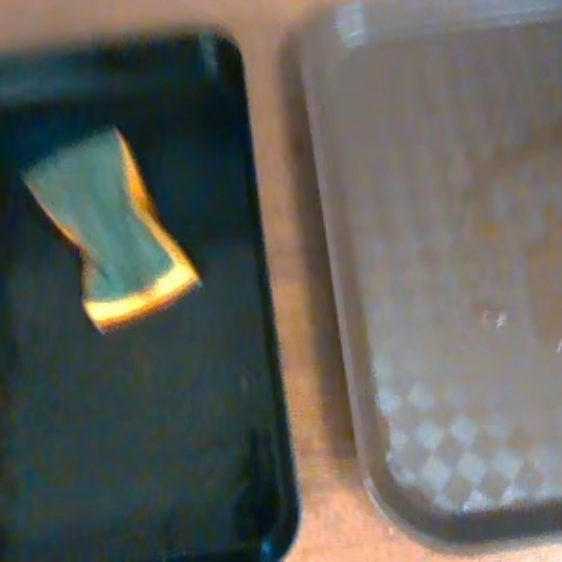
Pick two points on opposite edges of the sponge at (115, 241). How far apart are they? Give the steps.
Physical span ≈ 9.9 cm
Edge pixels: (68, 146), (151, 312)
Apparent span = √((151 - 68)² + (312 - 146)²) = 186 px
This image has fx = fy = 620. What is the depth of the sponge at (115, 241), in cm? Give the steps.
Depth = focal length × physical span / apparent span = 620 × 9.9 / 186 = 33.0 cm
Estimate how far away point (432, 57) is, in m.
0.37
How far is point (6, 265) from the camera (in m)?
0.34
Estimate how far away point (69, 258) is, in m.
0.34
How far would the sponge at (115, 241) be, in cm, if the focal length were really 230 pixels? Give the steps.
Depth = focal length × physical span / apparent span = 230 × 9.9 / 186 = 12.2 cm
